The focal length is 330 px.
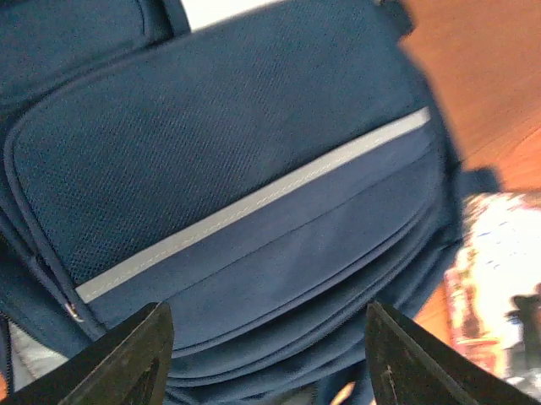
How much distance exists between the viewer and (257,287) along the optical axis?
0.550 feet

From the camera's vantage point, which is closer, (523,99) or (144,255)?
(144,255)

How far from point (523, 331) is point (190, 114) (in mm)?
293

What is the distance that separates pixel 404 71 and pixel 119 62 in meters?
0.17

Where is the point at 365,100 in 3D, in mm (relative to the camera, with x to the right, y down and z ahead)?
(58, -62, 196)

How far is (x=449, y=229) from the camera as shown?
218 mm

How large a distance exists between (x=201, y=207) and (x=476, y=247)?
22.7 centimetres

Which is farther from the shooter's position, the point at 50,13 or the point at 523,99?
the point at 523,99

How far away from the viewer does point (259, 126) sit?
180 millimetres

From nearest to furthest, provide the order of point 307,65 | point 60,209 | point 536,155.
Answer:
point 60,209 < point 307,65 < point 536,155

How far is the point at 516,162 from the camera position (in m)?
0.29

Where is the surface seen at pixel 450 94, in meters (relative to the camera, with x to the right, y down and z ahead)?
(0.167, -0.100, 0.299)

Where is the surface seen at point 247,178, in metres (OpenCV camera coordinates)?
(-0.011, -0.014, 0.175)

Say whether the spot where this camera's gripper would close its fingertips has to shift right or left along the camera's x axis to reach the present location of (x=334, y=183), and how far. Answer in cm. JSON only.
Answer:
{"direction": "right", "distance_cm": 3.6}

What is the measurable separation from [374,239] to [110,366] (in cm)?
15.4

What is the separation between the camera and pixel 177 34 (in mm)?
184

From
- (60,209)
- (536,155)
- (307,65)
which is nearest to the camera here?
(60,209)

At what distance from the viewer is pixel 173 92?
17.4 cm

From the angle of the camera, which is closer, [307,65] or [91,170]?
[91,170]

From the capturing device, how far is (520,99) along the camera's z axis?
1.019ft

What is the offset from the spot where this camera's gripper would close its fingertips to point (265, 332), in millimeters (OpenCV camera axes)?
(-2, 34, 79)

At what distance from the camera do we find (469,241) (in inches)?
10.46

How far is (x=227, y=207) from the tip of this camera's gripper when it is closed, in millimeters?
85

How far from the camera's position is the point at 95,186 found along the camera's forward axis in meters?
0.16

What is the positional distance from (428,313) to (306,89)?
7.64 inches

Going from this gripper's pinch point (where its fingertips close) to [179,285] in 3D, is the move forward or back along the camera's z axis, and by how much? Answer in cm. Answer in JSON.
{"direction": "forward", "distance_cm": 6.7}

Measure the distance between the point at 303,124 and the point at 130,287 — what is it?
0.12m
